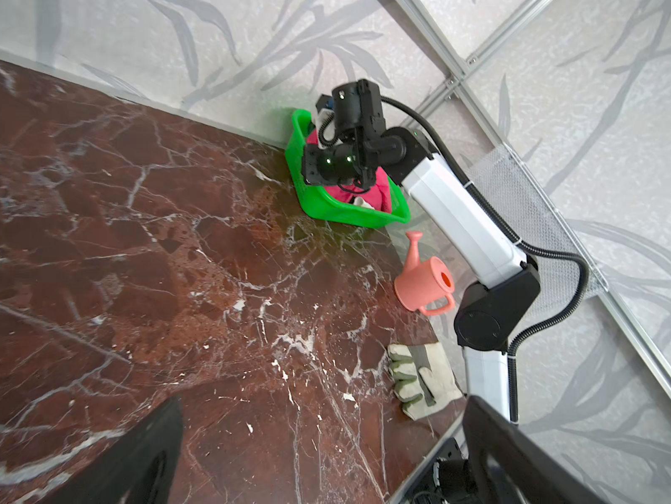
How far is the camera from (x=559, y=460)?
2.246ft

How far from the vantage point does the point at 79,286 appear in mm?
307

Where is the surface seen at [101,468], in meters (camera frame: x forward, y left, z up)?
(0.062, 0.054, -0.046)

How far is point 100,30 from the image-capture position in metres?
0.411

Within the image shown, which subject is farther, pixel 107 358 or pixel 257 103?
pixel 257 103

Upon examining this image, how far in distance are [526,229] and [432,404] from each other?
0.435 metres

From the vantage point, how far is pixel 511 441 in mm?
73

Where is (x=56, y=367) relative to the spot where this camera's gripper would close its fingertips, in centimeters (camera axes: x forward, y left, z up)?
(17.2, 27.2, -5.6)

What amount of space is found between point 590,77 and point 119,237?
956 millimetres

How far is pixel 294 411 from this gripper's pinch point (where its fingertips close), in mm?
369

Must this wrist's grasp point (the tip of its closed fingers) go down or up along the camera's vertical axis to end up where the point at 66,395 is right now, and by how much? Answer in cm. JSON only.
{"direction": "down", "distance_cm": 8.0}

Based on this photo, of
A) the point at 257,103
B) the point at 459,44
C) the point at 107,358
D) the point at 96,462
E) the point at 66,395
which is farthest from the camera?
the point at 459,44

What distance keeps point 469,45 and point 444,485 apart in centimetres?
93.1

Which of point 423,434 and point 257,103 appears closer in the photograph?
point 423,434

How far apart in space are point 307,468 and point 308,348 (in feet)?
0.518

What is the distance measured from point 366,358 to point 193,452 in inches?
13.48

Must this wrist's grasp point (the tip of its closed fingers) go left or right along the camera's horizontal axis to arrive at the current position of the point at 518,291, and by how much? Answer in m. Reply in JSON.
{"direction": "right", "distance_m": 0.235}

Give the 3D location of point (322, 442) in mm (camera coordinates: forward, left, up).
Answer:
(423, 20, -267)

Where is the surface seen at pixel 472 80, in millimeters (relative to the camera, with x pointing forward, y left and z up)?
(790, -374, 439)

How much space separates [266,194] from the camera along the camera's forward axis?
595 mm

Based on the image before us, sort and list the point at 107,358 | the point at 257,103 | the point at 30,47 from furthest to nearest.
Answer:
the point at 257,103 > the point at 30,47 > the point at 107,358

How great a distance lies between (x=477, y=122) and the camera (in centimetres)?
77.7

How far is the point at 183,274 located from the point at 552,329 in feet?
2.621

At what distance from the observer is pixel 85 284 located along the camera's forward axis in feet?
1.021

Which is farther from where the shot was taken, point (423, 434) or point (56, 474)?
point (423, 434)

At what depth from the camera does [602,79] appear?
2.078ft

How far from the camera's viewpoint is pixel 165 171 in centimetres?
45.1
